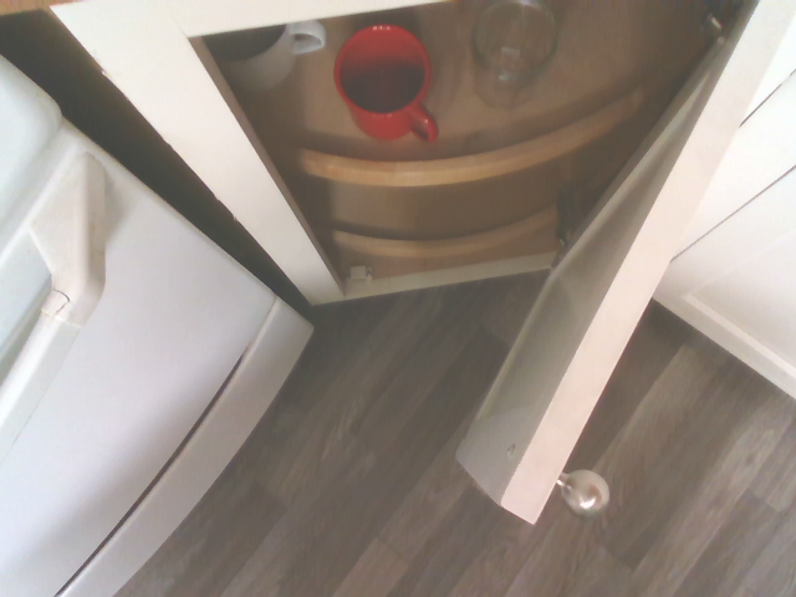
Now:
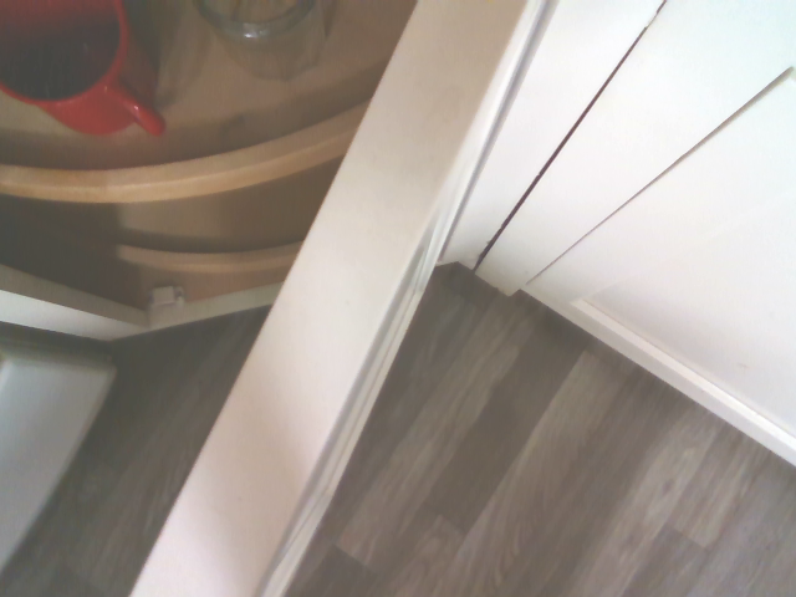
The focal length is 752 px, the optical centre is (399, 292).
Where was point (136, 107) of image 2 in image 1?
[426, 120]
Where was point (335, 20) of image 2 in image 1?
[545, 70]
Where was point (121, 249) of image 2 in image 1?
[336, 233]
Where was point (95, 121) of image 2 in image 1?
[391, 130]
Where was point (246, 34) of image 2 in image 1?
[500, 76]
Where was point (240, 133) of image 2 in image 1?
[477, 143]
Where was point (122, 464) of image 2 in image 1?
[307, 406]
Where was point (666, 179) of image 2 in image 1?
[780, 183]
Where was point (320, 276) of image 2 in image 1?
[686, 165]
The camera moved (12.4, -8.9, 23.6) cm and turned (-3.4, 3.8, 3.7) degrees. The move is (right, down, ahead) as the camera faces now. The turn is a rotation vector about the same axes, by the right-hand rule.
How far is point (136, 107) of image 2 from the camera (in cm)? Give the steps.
Same point in image 1: (426, 120)
Lens distortion: small
With the camera's turn undone = (426, 120) rotated by (3.4, -3.8, -3.7) degrees = (363, 72)
Parallax in x = 363 - 136 = 227 px
Pixels from centre = 363 - 399 = -36 px
Depth = (focal length * move right - pixels from centre * move ahead) / parallax = (752 * 12.4 - (-36) * 23.6) / 227 = (9324.8 - (-849.6)) / 227 = 10174.4 / 227 = 44.8 cm
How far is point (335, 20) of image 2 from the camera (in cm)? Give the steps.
Same point in image 1: (545, 70)
Lens distortion: small
With the camera's turn undone = (545, 70) rotated by (3.4, -3.8, -3.7) degrees = (480, 16)
Parallax in x = 480 - 335 = 145 px
Pixels from centre = 480 - 399 = 81 px
Depth = (focal length * move right - pixels from centre * move ahead) / parallax = (752 * 12.4 - 81 * 23.6) / 145 = (9324.8 - 1911.6) / 145 = 7413.2 / 145 = 51.1 cm
